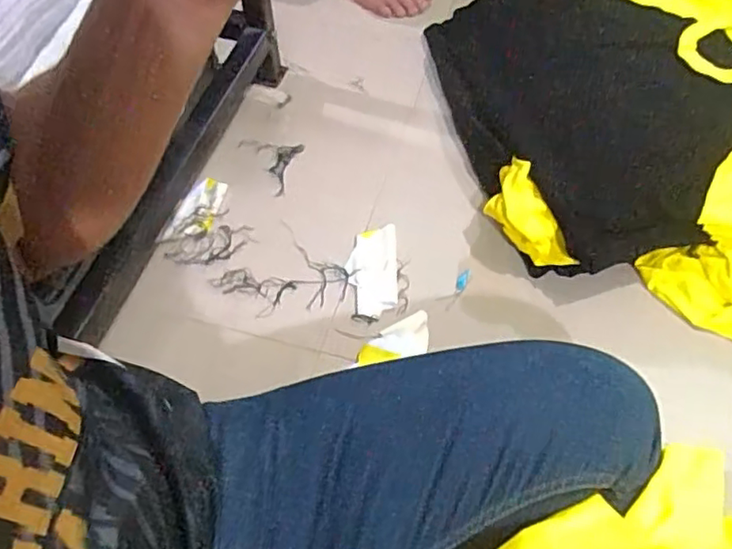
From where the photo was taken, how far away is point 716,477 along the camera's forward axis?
0.504 m

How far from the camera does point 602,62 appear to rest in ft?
3.035

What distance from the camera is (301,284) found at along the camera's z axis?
30.14 inches

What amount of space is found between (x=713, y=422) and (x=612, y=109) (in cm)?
47.9

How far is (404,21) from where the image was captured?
3.519ft

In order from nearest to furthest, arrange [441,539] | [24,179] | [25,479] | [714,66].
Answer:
[25,479]
[24,179]
[441,539]
[714,66]

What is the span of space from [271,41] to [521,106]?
39.2 cm

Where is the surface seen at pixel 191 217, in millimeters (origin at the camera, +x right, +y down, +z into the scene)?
(-229, -74, 814)

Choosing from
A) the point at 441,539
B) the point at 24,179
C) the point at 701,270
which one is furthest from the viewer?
the point at 701,270

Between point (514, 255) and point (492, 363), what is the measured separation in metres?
0.265

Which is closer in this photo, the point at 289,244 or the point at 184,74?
the point at 184,74

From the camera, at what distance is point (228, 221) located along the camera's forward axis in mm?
814

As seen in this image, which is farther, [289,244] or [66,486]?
[289,244]

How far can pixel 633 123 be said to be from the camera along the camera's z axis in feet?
2.988

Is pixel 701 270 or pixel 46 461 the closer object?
pixel 46 461

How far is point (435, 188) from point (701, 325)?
37.3 cm

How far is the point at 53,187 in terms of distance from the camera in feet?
1.302

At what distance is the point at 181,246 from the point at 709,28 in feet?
2.615

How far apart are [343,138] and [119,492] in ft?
2.157

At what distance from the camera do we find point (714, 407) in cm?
67.6

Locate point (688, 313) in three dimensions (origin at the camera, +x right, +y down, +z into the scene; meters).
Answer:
(0.384, 0.046, 0.731)

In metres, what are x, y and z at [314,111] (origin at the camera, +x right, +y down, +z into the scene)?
(-0.078, -0.247, 0.941)

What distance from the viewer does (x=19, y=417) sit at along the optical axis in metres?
0.270
